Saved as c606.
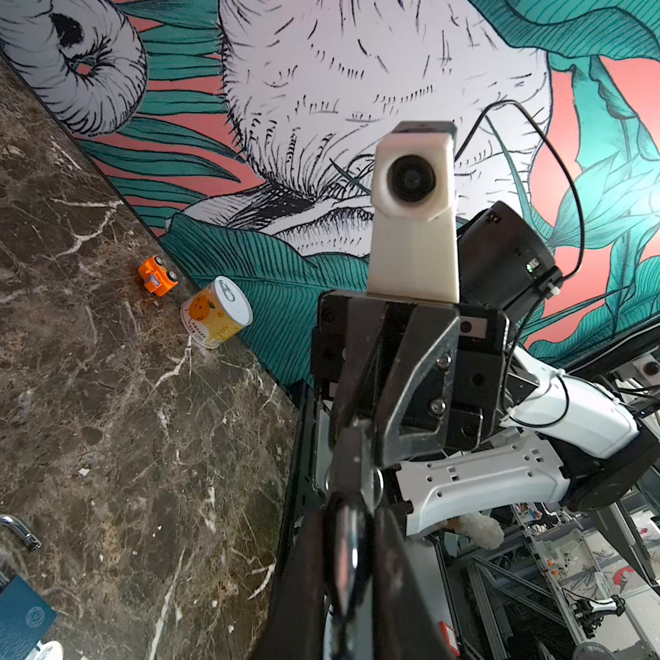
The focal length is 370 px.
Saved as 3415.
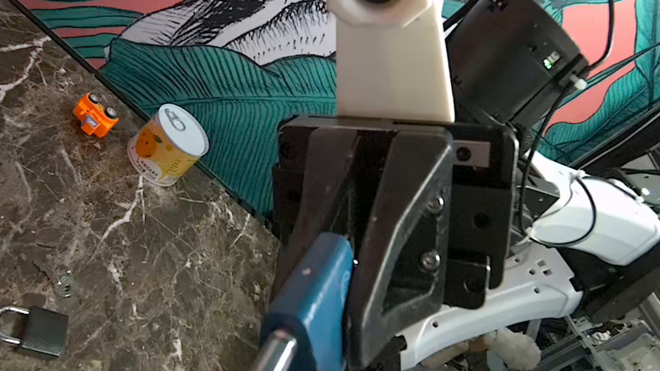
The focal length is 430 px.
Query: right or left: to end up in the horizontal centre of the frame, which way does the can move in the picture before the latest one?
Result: Right
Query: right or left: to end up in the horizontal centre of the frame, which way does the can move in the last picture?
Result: Right
